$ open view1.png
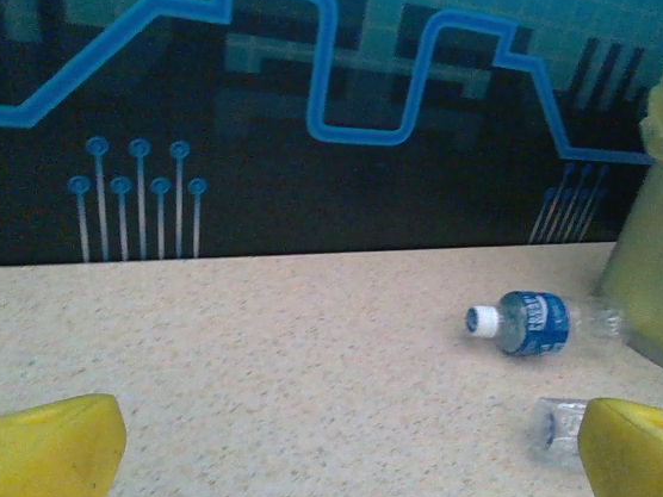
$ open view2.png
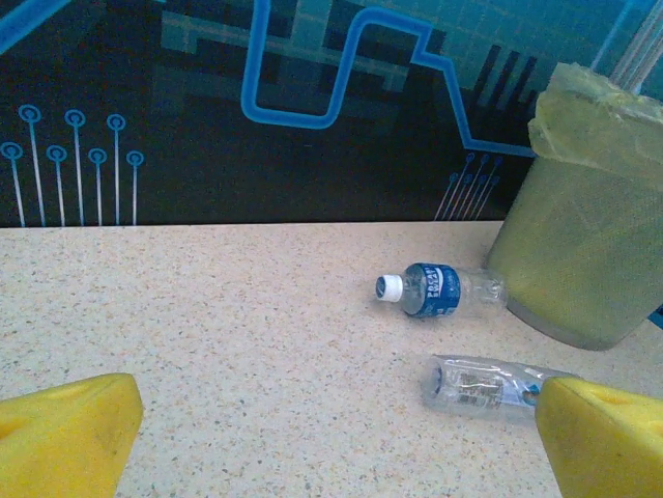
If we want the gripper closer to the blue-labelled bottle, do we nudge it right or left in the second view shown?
right

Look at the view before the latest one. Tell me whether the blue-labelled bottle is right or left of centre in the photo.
right

